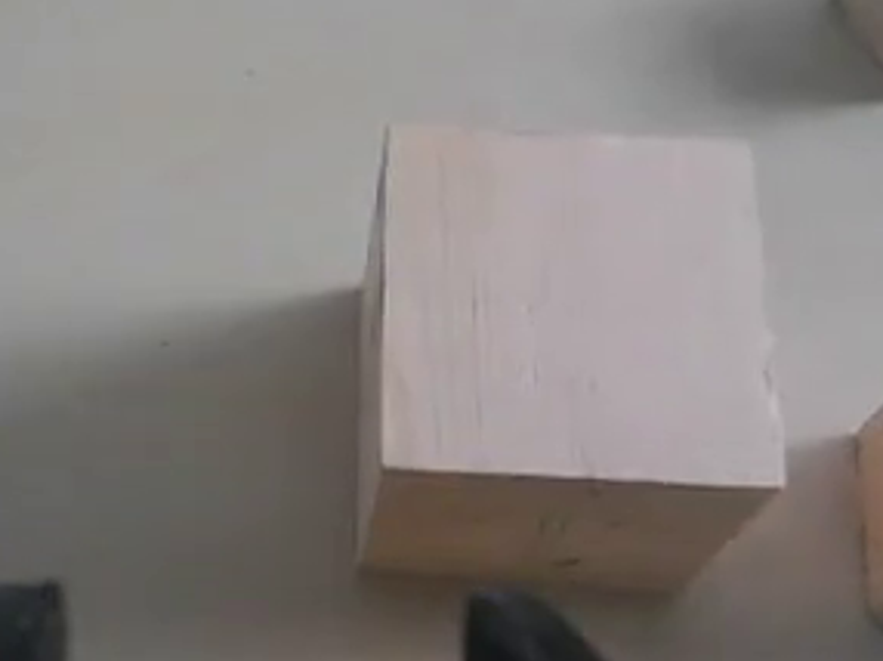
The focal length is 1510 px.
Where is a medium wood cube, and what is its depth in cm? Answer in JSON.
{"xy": [572, 424], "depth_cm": 29.8}
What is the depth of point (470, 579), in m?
0.36
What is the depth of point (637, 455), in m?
0.29
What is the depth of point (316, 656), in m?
0.35
